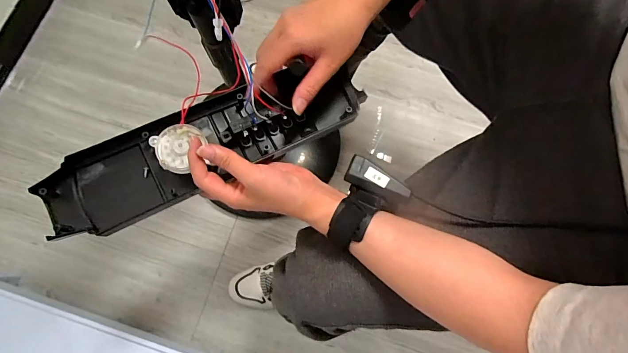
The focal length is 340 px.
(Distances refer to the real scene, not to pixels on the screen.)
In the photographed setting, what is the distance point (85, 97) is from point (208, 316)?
0.704 m

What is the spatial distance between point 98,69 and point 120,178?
2.668 ft

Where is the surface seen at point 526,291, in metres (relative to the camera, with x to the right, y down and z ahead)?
(0.173, 0.094, 0.274)

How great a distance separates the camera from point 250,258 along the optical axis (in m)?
0.872

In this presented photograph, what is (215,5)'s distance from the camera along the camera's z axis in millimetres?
294

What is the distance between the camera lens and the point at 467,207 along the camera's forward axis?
0.367 m

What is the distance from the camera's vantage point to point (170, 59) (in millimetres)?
1035

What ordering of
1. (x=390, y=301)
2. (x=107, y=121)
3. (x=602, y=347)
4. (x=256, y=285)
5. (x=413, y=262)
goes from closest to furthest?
(x=602, y=347) < (x=413, y=262) < (x=390, y=301) < (x=256, y=285) < (x=107, y=121)

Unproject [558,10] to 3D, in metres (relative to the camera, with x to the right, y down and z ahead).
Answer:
(0.280, -0.191, 0.387)

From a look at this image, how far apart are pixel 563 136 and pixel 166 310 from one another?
891 mm

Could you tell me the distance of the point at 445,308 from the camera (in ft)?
0.944

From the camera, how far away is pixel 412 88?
3.189 feet

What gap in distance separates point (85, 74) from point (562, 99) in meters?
1.139

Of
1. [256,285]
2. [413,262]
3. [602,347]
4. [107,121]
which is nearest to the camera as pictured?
[602,347]

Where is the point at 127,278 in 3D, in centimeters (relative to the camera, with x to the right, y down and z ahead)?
(-47.3, 25.8, 85.8)

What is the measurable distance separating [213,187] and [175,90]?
75.0cm

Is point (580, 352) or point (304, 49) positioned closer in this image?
point (580, 352)

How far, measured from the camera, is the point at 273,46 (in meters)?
0.328

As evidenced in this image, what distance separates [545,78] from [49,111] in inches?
45.35

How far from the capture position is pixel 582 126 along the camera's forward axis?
35.2 cm

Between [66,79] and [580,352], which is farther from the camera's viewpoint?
[66,79]

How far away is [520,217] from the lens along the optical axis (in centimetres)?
34.3

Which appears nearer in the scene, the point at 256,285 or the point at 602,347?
the point at 602,347
